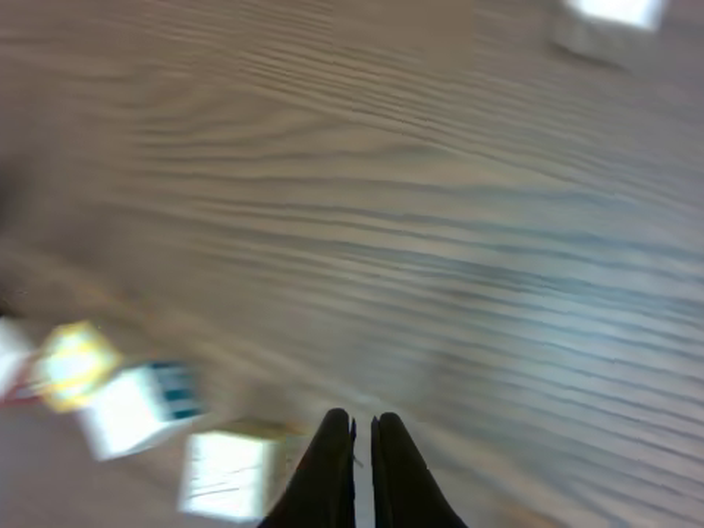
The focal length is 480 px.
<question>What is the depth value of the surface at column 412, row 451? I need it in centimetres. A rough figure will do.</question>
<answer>8 centimetres</answer>
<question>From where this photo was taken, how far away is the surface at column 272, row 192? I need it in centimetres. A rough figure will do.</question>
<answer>24 centimetres</answer>
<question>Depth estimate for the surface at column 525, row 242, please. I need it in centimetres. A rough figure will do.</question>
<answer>21 centimetres</answer>
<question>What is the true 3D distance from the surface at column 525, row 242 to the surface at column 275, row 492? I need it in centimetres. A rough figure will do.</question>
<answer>16 centimetres</answer>
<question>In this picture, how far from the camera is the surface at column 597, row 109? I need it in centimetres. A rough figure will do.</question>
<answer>21 centimetres</answer>
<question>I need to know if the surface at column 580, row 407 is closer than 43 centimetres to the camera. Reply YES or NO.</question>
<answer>YES</answer>
